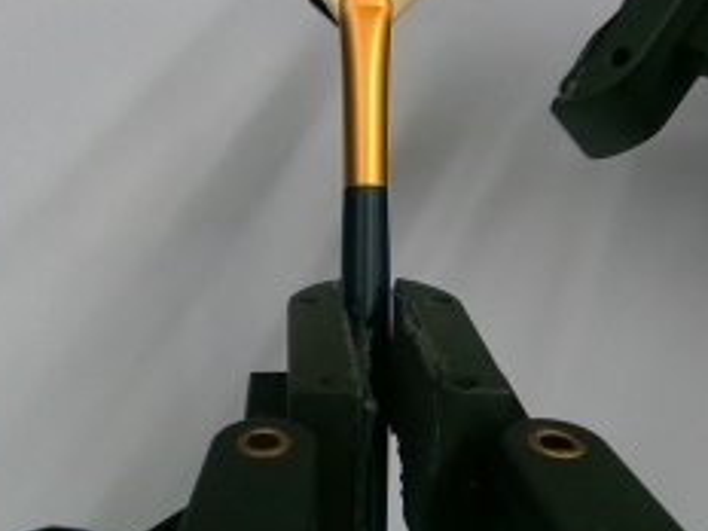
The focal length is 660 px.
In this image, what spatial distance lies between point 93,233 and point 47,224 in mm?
18

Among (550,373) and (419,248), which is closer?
(550,373)

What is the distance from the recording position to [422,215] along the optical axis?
0.256m

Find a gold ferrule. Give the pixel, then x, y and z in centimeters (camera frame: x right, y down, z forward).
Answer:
(364, 99), at (0.1, -2.4, 9.6)

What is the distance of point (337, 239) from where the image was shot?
24.7cm

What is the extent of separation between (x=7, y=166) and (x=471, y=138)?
7.35 inches

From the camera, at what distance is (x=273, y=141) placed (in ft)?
0.888

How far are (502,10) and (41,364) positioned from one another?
10.13 inches

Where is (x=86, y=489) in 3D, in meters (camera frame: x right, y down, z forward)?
(-0.080, 0.067, 0.191)

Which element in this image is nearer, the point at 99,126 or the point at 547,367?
the point at 547,367

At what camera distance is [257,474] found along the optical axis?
0.199ft

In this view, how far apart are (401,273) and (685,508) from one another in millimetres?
116

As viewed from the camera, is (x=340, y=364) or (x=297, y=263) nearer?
(x=340, y=364)

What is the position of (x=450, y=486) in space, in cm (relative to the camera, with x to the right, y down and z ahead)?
(1.1, 2.5, 7.4)

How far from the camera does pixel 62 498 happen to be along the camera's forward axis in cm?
18.9

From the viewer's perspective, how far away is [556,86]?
29.8 cm

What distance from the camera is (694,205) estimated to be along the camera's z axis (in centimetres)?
26.9

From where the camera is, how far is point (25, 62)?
0.287 m
